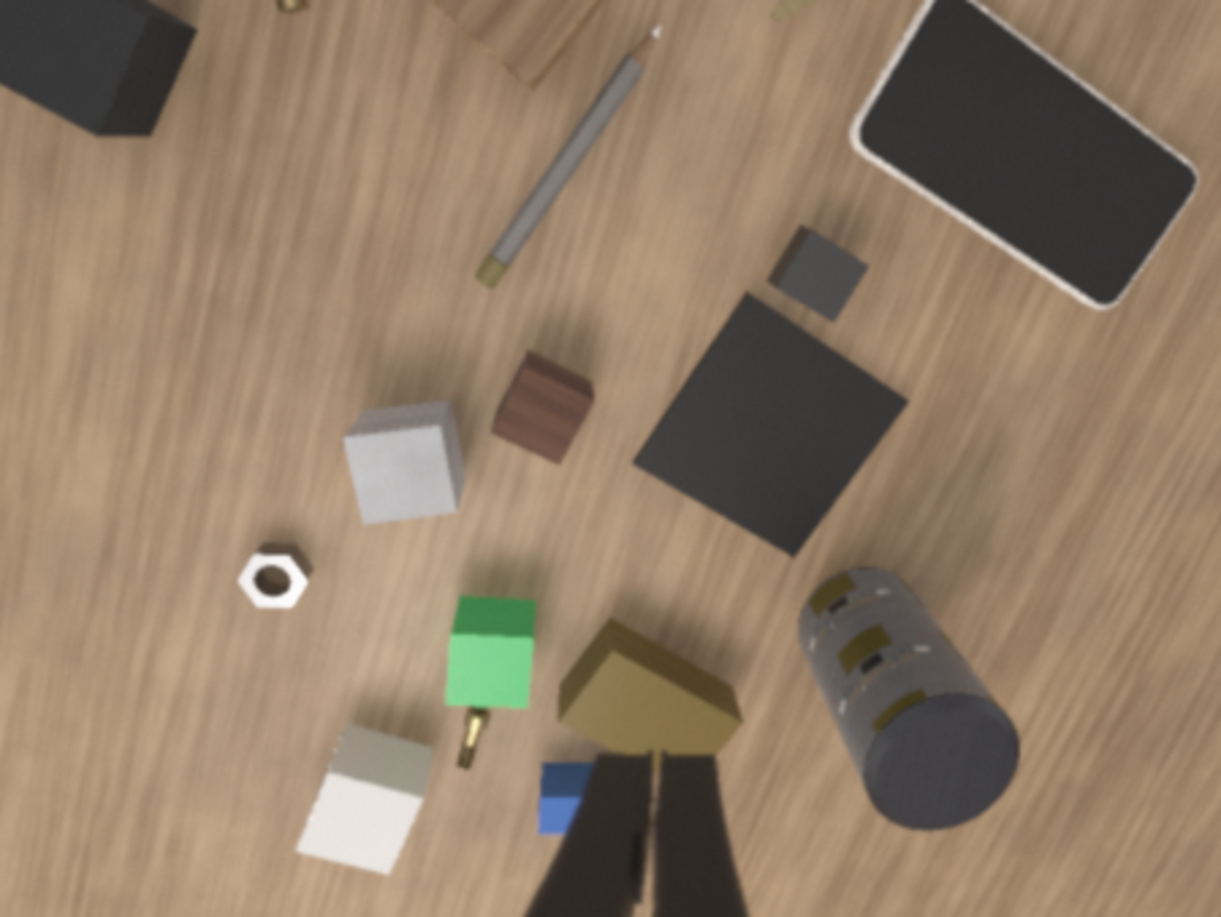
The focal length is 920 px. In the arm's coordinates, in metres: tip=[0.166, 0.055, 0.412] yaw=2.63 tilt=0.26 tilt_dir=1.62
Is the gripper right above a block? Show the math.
Block: pixel (544, 408)
Spot straight below the gripper: (592, 319)
Error right in the picture ≈ -0.023 m
Error up in the picture ≈ -0.031 m
Picture right, in the arm's axes = (cos(yaw), sin(yaw)) = (cos(2.63), sin(2.63)) = (-0.872, 0.490)
Picture up, in the arm's axes = (-sin(yaw), cos(yaw)) = (-0.490, -0.872)
Move = error right × picture right + error up × picture up = -0.023 × (-0.872, 0.490) + (-0.031) × (-0.490, -0.872) = (0.035, 0.016) m
Goal = tip + move = (0.166, 0.055) + (0.035, 0.016) = (0.201, 0.071) m
Length of the move = √(0.035² + 0.016²) = 0.038 m
Lined up (within 0.02 m)? 0.038 ≥ 0.02, so no
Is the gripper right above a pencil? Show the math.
Pencil: pixel (565, 161)
Spot straight below the gripper: (592, 319)
Error right in the picture ≈ -0.010 m
Error up in the picture ≈ 0.068 m
Picture right, in the arm's axes = (cos(yaw), sin(yaw)) = (cos(2.63), sin(2.63)) = (-0.872, 0.490)
Picture up, in the arm's axes = (-sin(yaw), cos(yaw)) = (-0.490, -0.872)
Move = error right × picture right + error up × picture up = -0.010 × (-0.872, 0.490) + 0.068 × (-0.490, -0.872) = (-0.025, -0.064) m
Goal = tip + move = (0.166, 0.055) + (-0.025, -0.064) = (0.141, -0.009) m
Length of the move = √((-0.025)² + (-0.064)²) = 0.069 m
Lined up (within 0.02 m)? 0.069 ≥ 0.02, so no
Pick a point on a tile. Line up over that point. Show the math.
Tile: pixel (769, 427)
Spot straight below the gripper: (592, 319)
Error right in the picture ≈ 0.081 m
Error up in the picture ≈ -0.052 m
Picture right, in the arm's axes = (cos(yaw), sin(yaw)) = (cos(2.63), sin(2.63)) = (-0.872, 0.490)
Picture up, in the arm's axes = (-sin(yaw), cos(yaw)) = (-0.490, -0.872)
Move = error right × picture right + error up × picture up = 0.081 × (-0.872, 0.490) + (-0.052) × (-0.490, -0.872) = (-0.045, 0.085) m
Goal = tip + move = (0.166, 0.055) + (-0.045, 0.085) = (0.121, 0.140) m
Length of the move = √((-0.045)² + 0.085²) = 0.096 m
Lined up already (within 0.02 m)? 0.096 ≥ 0.02, so no
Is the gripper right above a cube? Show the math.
Cube: pixel (405, 462)
Spot straight below the gripper: (592, 319)
Error right in the picture ≈ -0.080 m
Error up in the picture ≈ -0.051 m
Picture right, in the arm's axes = (cos(yaw), sin(yaw)) = (cos(2.63), sin(2.63)) = (-0.872, 0.490)
Picture up, in the arm's axes = (-sin(yaw), cos(yaw)) = (-0.490, -0.872)
Move = error right × picture right + error up × picture up = -0.080 × (-0.872, 0.490) + (-0.051) × (-0.490, -0.872) = (0.095, 0.005) m
Goal = tip + move = (0.166, 0.055) + (0.095, 0.005) = (0.261, 0.060) m
Length of the move = √(0.095² + 0.005²) = 0.095 m
Lined up (within 0.02 m)? 0.095 ≥ 0.02, so no
